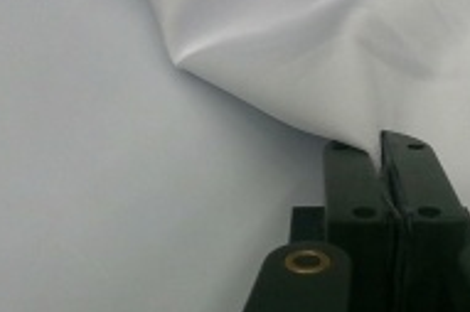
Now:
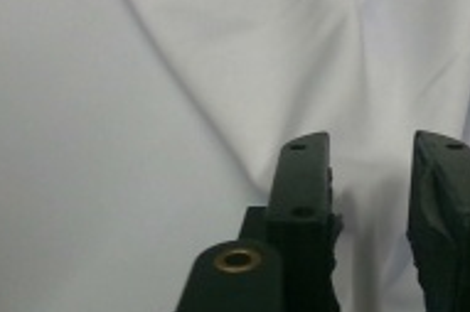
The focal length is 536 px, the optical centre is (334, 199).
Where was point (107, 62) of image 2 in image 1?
out of view
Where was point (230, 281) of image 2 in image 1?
on the gripper
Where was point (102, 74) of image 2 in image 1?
out of view
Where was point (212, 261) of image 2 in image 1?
on the gripper
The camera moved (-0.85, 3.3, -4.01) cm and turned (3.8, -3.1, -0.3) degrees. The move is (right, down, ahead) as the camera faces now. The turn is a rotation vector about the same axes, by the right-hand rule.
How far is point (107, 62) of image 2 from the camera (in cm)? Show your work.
Match in image 1: out of view, so can't triangulate
Depth by eye ≈ 18.4 cm
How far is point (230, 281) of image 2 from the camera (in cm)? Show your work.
Match in image 1: it moves with the camera, so can't triangulate
Depth by eye ≈ 7.2 cm
